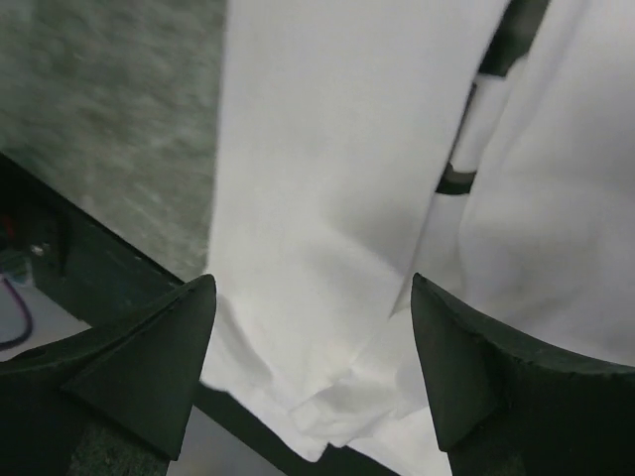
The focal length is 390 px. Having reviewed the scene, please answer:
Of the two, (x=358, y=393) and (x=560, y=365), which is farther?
(x=358, y=393)

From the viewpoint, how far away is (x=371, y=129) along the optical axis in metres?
0.166

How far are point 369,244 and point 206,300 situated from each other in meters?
0.085

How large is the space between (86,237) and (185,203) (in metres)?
0.122

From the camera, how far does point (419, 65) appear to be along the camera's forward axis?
0.489ft

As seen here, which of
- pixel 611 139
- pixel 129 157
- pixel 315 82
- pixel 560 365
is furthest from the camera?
pixel 129 157

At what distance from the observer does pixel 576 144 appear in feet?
0.448

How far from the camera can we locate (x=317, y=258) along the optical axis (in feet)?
0.690

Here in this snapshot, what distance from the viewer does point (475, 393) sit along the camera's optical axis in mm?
83

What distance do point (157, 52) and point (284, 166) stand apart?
0.302 ft

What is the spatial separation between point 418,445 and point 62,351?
21.8cm

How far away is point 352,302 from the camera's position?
21.4 cm

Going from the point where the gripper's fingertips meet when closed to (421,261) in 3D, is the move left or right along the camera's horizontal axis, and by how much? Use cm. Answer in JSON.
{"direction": "right", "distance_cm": 5.0}

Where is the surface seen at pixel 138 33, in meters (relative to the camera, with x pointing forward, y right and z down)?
(0.203, -0.098, -0.107)

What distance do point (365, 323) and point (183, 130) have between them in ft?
0.486

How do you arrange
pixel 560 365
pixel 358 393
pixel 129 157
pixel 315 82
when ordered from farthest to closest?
1. pixel 129 157
2. pixel 358 393
3. pixel 315 82
4. pixel 560 365

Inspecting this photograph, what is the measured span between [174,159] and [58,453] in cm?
18.9

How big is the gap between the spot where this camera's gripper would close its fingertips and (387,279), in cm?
6.0

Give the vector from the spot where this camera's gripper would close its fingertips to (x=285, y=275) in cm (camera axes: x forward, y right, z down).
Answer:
(7.8, -1.8, 0.4)

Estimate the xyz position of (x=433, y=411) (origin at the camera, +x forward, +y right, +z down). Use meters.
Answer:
(0.116, 0.032, 0.052)

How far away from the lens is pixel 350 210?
0.613 ft

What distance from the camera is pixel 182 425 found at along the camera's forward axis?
11.5cm

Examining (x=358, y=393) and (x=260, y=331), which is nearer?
(x=358, y=393)

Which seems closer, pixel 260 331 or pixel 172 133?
pixel 172 133

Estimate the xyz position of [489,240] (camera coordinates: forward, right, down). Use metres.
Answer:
(0.163, 0.069, 0.002)

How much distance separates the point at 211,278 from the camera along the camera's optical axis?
14.6cm

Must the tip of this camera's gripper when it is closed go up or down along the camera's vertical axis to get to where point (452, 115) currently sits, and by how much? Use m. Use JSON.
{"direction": "up", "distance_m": 0.065}
